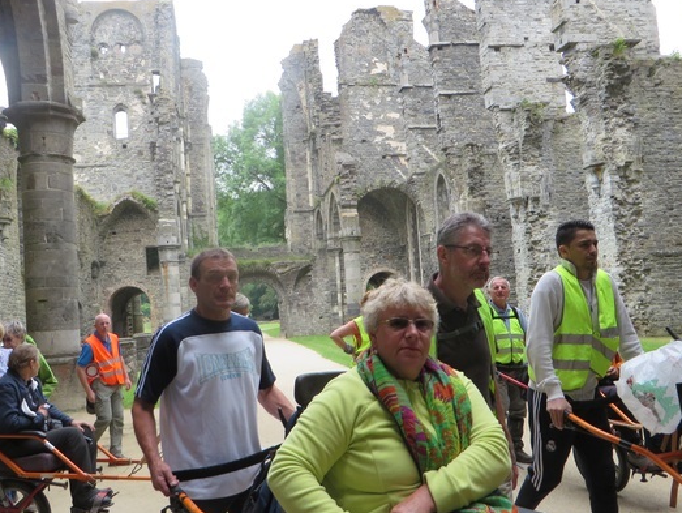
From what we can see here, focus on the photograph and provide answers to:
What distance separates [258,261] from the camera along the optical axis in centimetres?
3510

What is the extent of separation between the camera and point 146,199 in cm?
3001

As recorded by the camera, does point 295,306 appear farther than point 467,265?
Yes

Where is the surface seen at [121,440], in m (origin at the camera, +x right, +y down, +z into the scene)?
(-2.86, 2.40, 8.70)

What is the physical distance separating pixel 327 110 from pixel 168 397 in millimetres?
32782

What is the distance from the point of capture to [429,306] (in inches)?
95.8

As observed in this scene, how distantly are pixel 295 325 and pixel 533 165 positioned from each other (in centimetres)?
1743

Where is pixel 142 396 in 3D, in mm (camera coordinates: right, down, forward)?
(-968, 682, 3260)

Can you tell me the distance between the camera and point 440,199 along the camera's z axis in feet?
94.9

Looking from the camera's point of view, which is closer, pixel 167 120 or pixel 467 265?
pixel 467 265

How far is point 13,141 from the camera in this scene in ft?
64.8

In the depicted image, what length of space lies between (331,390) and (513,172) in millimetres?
20521

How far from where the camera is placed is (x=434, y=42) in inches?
1135

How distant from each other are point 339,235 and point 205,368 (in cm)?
2850

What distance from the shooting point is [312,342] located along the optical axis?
2803cm

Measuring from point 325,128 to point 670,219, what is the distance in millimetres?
20545

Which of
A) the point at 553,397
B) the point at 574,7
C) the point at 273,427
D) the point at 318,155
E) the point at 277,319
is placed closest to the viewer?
the point at 553,397

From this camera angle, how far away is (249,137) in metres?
50.8

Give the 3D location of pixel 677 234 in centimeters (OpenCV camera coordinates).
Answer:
(852, -56, 1736)

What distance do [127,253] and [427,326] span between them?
29229 millimetres

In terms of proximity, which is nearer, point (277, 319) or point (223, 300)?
point (223, 300)

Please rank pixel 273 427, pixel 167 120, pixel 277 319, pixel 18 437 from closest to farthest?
pixel 18 437, pixel 273 427, pixel 167 120, pixel 277 319

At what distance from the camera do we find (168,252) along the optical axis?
28426 millimetres
